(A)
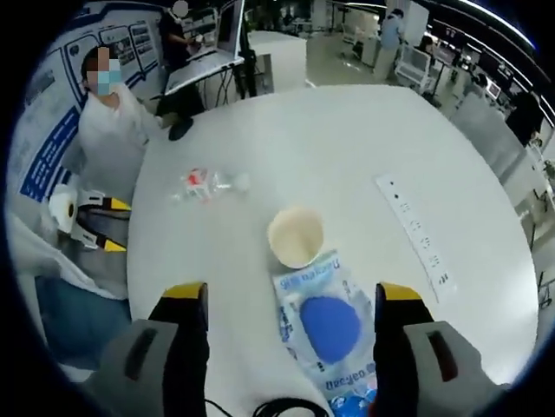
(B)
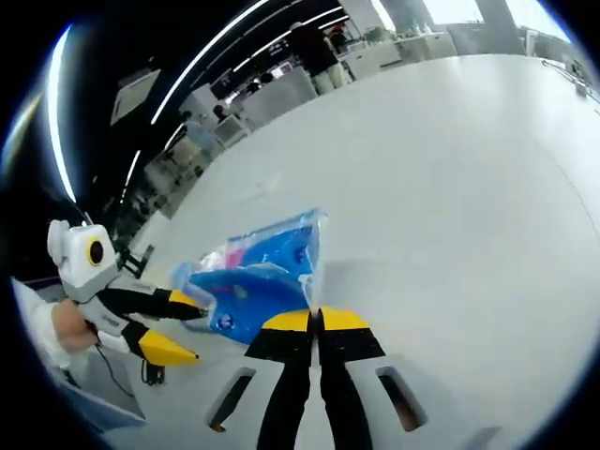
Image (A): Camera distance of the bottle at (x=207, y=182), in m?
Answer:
0.297 metres
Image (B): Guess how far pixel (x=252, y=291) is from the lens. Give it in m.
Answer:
0.152 metres
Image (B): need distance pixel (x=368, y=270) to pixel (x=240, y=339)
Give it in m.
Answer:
0.134 metres
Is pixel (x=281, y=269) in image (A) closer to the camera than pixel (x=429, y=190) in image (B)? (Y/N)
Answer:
N
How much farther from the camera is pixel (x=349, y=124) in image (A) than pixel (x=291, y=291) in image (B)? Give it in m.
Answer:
0.329 metres
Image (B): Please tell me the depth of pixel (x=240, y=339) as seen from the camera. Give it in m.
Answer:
0.151 metres
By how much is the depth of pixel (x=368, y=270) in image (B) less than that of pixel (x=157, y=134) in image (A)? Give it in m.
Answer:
0.342 metres
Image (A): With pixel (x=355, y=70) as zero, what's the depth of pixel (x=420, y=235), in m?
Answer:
-2.478 metres
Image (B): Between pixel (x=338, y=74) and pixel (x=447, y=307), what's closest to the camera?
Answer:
Pixel (x=447, y=307)
